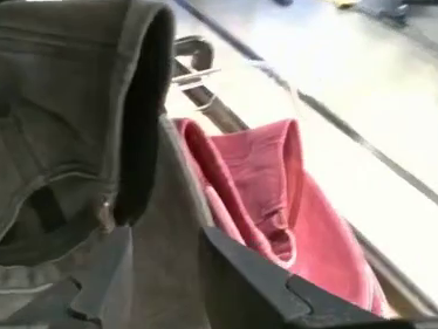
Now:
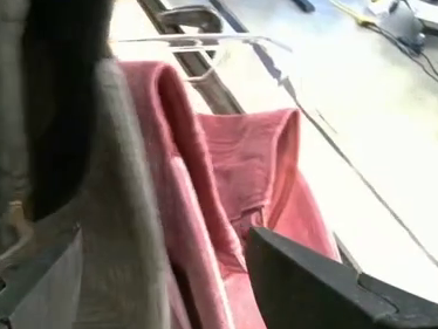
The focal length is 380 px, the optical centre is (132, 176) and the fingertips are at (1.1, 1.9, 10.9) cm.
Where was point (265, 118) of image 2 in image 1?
[268, 132]
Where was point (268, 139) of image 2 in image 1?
[274, 150]
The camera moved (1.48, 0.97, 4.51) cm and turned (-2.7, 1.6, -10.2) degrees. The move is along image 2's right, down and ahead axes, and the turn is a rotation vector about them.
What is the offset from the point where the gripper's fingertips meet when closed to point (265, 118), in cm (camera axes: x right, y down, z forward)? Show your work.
Same point in image 1: (268, 132)
Lens distortion: small
Corrected for the turn = (268, 132) rotated by (2.7, -1.6, 10.2) degrees = (264, 138)
Parallax in y = 138 − 118 = 20 px
Pixels from centre = 138 − 176 = -38 px
Depth = (focal length × move down − pixels from centre × move ahead) ÷ parallax = (380 × 0.97 − (-38) × 4.51) ÷ 20 = (368.6 − (-171.38)) ÷ 20 = 539.98 ÷ 20 = 27.0 cm
Right of the camera = (x − centre x) × depth ÷ focal length = (265 − 132) × 27.0 ÷ 380 = 9.4 cm
Down from the camera = (y − centre y) × depth ÷ focal length = (118 − 176) × 27.0 ÷ 380 = -4.1 cm
Offset = (right, down, depth) − fingertips = (9.4, -4.1, 27.0) − (1.1, 1.9, 10.9) = (8.3, -6.0, 16.1) cm
Between the fingers? no
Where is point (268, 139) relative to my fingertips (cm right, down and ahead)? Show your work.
Same point in image 1: (274, 150)
Lens distortion: small
Corrected for the turn = (274, 150) rotated by (2.7, -1.6, 10.2) degrees = (266, 157)
Parallax in y = 157 − 139 = 18 px
Pixels from centre = 157 − 176 = -19 px
Depth = (focal length × move down − pixels from centre × move ahead) ÷ parallax = (380 × 0.97 − (-19) × 4.51) ÷ 18 = (368.6 − (-85.69)) ÷ 18 = 454.29 ÷ 18 = 25.2 cm
Right of the camera = (x − centre x) × depth ÷ focal length = (268 − 132) × 25.2 ÷ 380 = 9.0 cm
Down from the camera = (y − centre y) × depth ÷ focal length = (139 − 176) × 25.2 ÷ 380 = -2.5 cm
Offset = (right, down, depth) − fingertips = (9.0, -2.5, 25.2) − (1.1, 1.9, 10.9) = (7.9, -4.4, 14.3) cm
Between the fingers? no
